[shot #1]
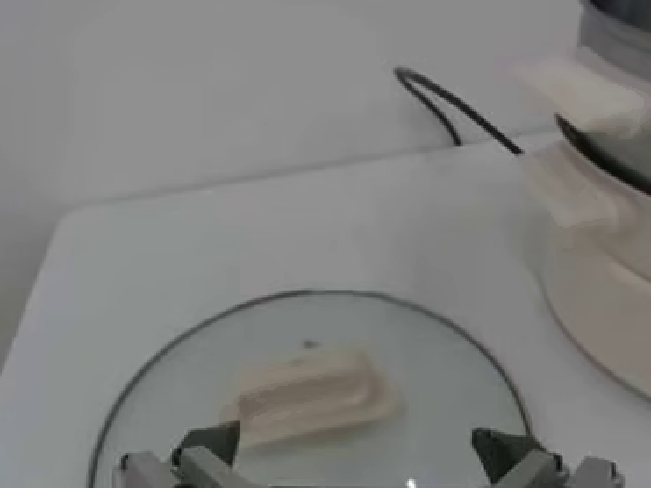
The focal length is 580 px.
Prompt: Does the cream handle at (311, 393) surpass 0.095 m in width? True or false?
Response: False

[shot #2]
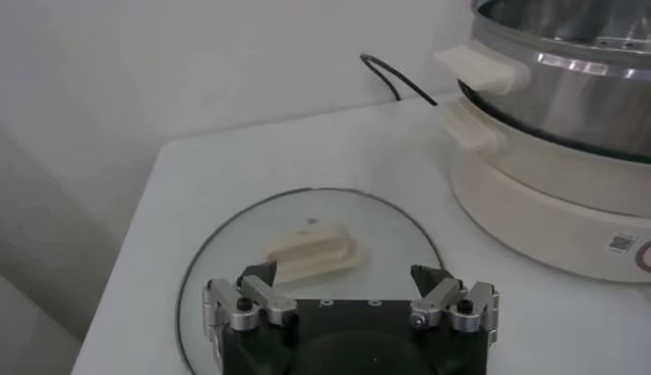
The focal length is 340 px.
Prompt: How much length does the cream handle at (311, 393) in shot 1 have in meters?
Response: About 0.102 m

